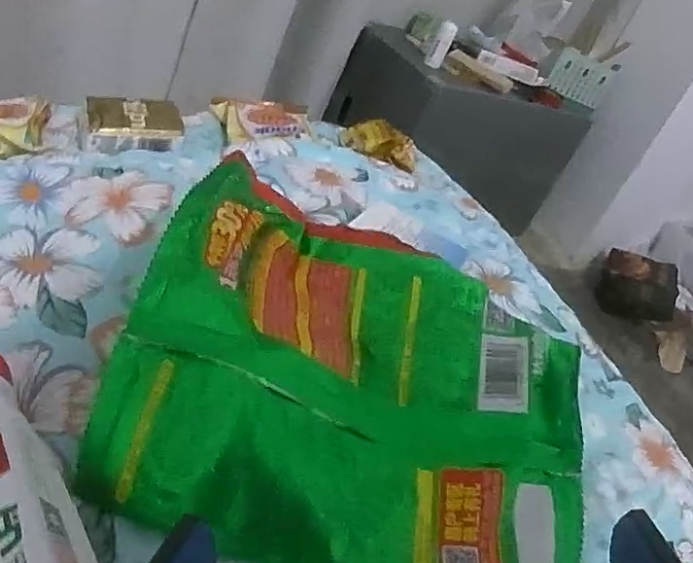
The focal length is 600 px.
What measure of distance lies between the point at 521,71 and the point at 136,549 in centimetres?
133.6

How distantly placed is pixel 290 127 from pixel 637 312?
1.263 meters

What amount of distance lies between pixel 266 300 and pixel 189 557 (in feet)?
0.523

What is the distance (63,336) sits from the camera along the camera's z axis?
0.833 ft

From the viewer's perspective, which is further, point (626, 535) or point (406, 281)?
point (406, 281)

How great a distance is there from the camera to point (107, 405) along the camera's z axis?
210 mm

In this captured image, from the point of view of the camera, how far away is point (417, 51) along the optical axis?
1.226m

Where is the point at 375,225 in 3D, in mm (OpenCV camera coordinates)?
(17, -34, 363)

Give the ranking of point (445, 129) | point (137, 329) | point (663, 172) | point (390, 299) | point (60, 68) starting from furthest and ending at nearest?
point (663, 172) > point (445, 129) > point (60, 68) > point (390, 299) > point (137, 329)

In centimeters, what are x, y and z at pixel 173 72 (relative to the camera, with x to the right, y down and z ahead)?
(-32.9, -39.7, 104.9)

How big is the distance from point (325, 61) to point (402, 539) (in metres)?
1.115

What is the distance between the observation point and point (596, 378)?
37.5 cm

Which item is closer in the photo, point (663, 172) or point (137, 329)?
point (137, 329)

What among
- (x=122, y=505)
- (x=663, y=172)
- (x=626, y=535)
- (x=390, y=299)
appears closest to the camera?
(x=626, y=535)

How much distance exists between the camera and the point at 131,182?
361 millimetres

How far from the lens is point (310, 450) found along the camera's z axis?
8.68 inches

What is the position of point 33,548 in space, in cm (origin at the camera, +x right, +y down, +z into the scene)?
(-8.6, 6.7, 13.3)

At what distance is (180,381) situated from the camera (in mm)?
216

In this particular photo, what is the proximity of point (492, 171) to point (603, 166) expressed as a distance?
0.369 m

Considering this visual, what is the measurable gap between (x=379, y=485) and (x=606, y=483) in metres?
0.147

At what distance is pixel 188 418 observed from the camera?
211 mm

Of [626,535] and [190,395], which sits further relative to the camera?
[190,395]

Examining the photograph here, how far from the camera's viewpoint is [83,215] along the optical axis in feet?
1.054
